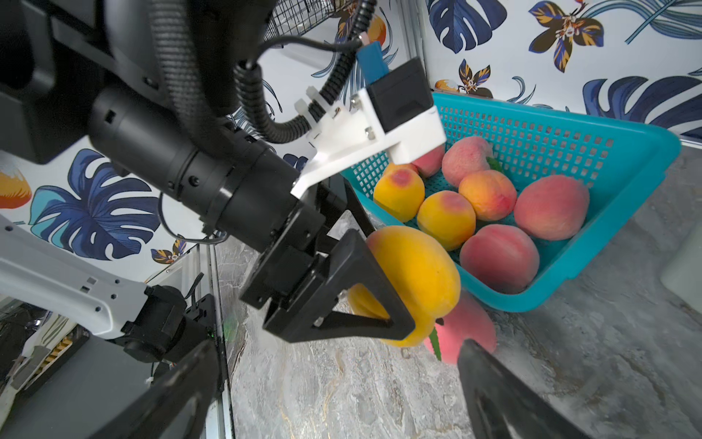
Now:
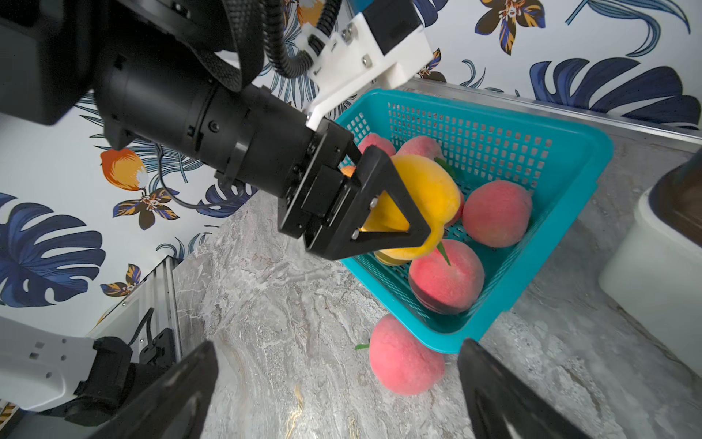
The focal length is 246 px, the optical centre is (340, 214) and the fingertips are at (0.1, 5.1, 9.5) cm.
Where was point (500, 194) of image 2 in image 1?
[557, 186]
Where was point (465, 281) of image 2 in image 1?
[522, 259]
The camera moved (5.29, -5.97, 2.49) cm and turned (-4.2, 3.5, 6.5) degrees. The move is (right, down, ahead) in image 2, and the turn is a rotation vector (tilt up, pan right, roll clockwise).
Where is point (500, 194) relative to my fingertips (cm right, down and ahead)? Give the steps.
In image 1: (557, 186)
Lens distortion: small
Without the rotation = (557, 186) rotated by (4.2, -3.5, -6.5) degrees = (529, 147)
Shift in y = 147 - 194 = -47 px
Pixels from centre = 147 - 214 = -67 px
Depth = (focal length · move down - pixels from centre · move ahead) / shift = (246 · (-5.97) - (-67) · 2.49) / (-47) = (-1468.62 - (-166.83)) / (-47) = -1301.79 / (-47) = 27.7 cm
Right of the camera ≈ 18.2 cm
Down from the camera ≈ -2.2 cm
From the fingertips = (right, down, depth) - fingertips = (18.2, -2.2, 27.7) - (0.1, 5.1, 9.5) = (18.1, -7.3, 18.2) cm
Is that point where the fingertips would close? no
